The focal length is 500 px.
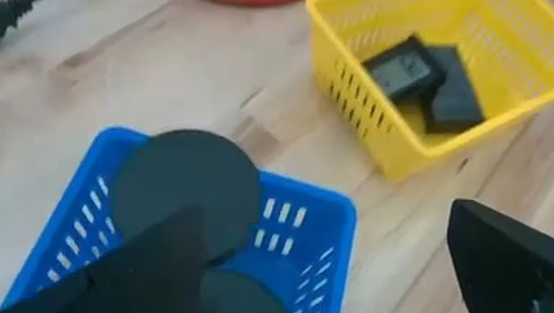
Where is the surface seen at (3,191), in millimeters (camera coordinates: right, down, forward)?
(-137, 17, 255)

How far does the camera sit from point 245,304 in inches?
5.58

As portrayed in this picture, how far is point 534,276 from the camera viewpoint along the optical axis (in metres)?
0.076

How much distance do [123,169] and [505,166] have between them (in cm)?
24.4

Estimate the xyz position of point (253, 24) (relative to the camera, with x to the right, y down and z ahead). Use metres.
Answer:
(-0.016, -0.091, 0.340)

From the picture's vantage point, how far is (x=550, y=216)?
295 millimetres

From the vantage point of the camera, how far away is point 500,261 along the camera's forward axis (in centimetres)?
8.5

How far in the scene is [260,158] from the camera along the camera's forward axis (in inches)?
11.26

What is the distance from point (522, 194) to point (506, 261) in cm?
24.3

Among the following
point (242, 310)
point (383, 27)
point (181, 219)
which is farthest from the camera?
point (383, 27)

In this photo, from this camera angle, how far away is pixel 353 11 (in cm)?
29.6

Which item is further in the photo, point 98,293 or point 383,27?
point 383,27

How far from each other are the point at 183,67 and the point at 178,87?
16 mm

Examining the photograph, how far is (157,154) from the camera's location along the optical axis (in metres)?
0.160

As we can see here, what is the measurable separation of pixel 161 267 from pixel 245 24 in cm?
28.2

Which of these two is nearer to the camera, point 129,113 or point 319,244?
point 319,244

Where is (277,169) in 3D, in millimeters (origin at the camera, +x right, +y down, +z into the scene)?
(1, 7, 284)

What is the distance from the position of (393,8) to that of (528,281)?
0.264m

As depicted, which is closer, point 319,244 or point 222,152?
point 222,152

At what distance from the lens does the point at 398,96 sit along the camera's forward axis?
0.965ft

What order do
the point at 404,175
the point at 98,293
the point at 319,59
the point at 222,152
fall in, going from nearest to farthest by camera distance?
the point at 98,293, the point at 222,152, the point at 404,175, the point at 319,59

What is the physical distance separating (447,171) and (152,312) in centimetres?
25.6

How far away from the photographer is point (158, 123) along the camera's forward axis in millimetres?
289
